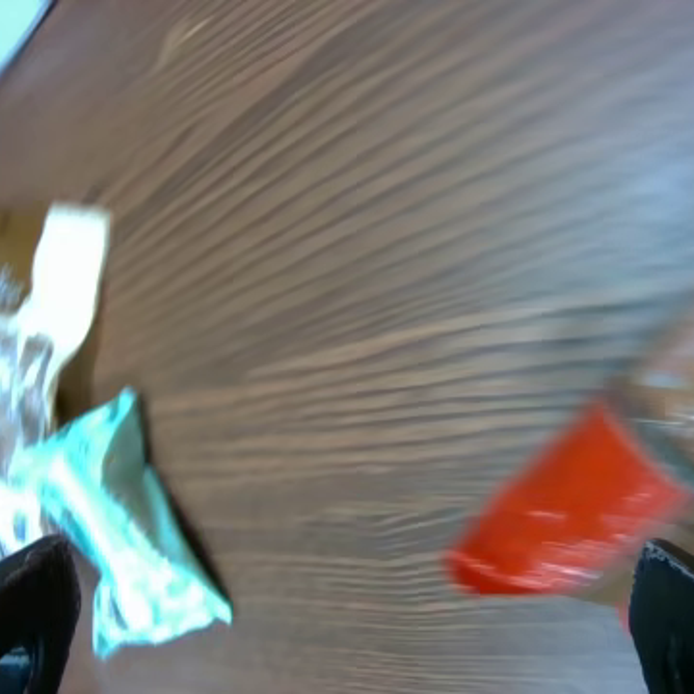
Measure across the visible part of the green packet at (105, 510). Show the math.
Real span: about 12.5 cm
Edge pixels: (67, 425), (164, 641)
Span in pixels = sqrt((164 - 67)^2 + (641 - 425)^2) = 237 px
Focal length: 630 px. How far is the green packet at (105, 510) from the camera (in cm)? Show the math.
Distance from the camera = focal length * real span / span in pixels = 630 * 12.5 / 237 = 33.2 cm
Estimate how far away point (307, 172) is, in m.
0.26
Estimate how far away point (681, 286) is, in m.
0.19
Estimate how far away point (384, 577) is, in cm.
26.6
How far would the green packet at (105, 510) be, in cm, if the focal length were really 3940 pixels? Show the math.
Distance from the camera = focal length * real span / span in pixels = 3940 * 12.5 / 237 = 207.8 cm
